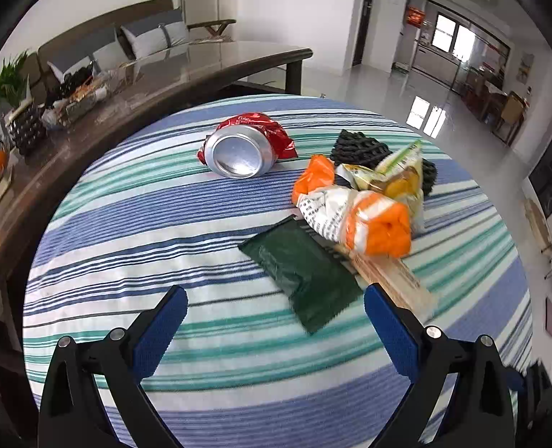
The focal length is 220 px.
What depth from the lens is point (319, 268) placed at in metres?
0.150

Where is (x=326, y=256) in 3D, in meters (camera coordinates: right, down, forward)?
(0.037, 0.024, 0.158)

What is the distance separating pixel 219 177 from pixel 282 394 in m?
0.201

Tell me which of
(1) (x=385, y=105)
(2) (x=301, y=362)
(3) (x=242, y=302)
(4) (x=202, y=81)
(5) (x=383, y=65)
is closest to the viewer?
(2) (x=301, y=362)

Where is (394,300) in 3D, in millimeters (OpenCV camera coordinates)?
(83, 53, 131)

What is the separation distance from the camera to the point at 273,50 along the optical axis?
525 millimetres

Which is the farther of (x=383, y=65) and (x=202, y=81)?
(x=383, y=65)

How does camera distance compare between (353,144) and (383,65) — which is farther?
(383,65)

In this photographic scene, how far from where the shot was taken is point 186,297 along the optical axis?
0.104 meters

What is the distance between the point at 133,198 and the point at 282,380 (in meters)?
0.219

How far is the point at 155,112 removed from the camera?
303 millimetres

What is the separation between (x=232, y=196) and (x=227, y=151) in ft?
0.141

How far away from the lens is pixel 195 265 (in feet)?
0.529

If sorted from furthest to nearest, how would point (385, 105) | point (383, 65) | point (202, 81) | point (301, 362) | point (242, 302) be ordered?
point (383, 65)
point (385, 105)
point (202, 81)
point (242, 302)
point (301, 362)

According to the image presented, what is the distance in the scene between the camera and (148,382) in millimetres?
104

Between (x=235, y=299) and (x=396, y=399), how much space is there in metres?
0.143

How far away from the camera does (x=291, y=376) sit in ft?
0.384

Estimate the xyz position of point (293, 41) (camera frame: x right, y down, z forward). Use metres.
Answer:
(0.193, -2.037, 1.813)

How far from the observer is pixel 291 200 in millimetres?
204

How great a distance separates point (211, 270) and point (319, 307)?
8.4cm

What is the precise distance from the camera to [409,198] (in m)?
0.148

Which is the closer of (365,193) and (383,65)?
(365,193)

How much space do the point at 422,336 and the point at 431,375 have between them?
2.1 cm
